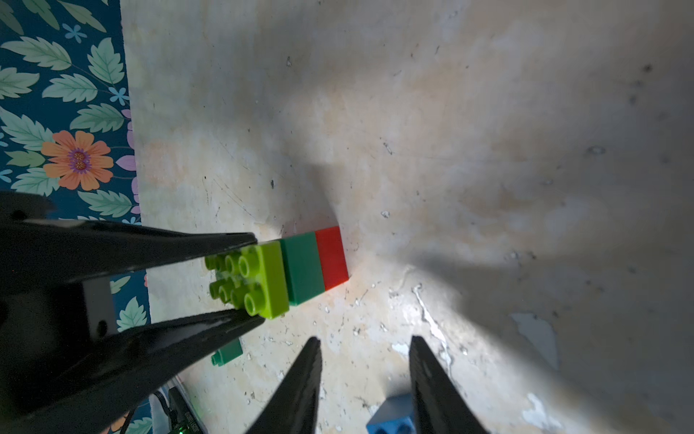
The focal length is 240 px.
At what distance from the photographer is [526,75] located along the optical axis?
85 mm

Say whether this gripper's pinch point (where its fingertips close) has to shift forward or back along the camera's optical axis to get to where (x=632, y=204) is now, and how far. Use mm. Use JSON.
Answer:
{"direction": "back", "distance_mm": 23}

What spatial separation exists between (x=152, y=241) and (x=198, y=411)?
41.2 centimetres

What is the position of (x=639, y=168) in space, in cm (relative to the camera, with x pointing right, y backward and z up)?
(8.2, -7.0, 1.1)

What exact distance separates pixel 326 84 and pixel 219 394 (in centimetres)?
36.4

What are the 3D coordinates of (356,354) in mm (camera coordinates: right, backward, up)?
(-1, -149, -82)

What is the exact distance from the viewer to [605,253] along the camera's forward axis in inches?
3.01

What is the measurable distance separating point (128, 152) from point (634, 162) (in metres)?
0.753

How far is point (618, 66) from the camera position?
2.80 inches

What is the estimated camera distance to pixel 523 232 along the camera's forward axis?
3.53 inches

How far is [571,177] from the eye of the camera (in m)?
0.080

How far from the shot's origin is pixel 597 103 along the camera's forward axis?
7.5cm

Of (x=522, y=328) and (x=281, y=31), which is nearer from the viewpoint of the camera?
(x=522, y=328)

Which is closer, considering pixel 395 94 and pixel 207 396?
pixel 395 94

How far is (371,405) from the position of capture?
145 mm

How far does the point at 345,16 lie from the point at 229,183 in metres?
0.172

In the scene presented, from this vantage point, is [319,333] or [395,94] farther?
[319,333]

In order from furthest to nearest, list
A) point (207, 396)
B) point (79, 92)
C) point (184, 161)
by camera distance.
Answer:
point (79, 92) → point (207, 396) → point (184, 161)

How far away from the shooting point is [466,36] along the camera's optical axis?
0.095 meters

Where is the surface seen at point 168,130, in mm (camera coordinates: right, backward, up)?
(-262, -334, 104)

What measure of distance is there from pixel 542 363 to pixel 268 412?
0.313ft

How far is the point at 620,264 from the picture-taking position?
7.5 centimetres

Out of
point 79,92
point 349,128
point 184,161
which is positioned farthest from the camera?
point 79,92

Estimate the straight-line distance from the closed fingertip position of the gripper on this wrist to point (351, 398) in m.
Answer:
0.086

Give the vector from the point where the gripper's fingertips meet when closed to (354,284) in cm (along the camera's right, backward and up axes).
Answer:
(-0.3, -4.9, 1.0)

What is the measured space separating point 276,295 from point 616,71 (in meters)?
0.140

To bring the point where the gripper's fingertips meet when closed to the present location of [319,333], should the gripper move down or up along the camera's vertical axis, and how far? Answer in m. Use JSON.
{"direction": "down", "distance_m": 0.029}
